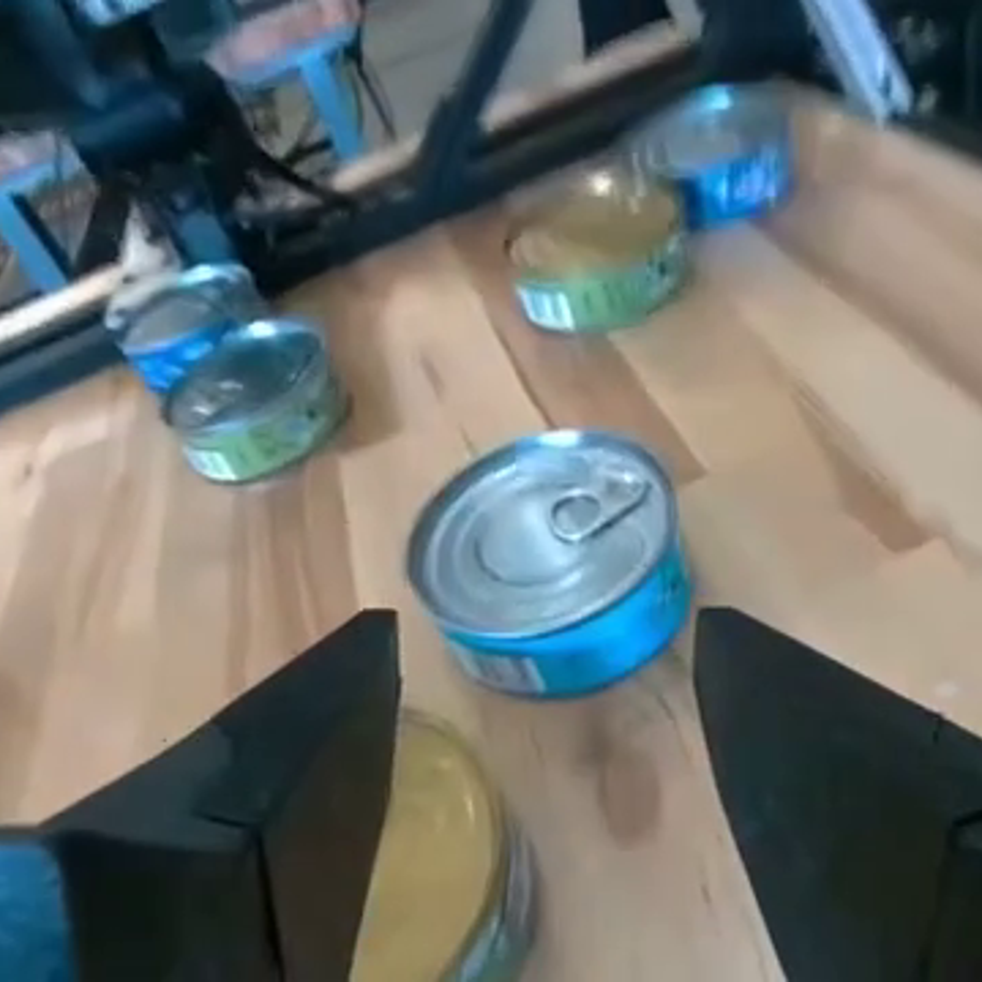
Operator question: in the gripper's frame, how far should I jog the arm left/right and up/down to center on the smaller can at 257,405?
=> Left 10.8 centimetres, then down 3.9 centimetres.
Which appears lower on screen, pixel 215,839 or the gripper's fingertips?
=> Pixel 215,839.
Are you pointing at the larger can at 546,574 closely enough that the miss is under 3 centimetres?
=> Nope.
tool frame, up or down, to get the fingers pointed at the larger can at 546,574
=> Down.
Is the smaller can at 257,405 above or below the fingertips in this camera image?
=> Above.
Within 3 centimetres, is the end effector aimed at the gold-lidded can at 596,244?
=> Nope.
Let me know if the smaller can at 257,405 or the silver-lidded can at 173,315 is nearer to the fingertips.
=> The smaller can.
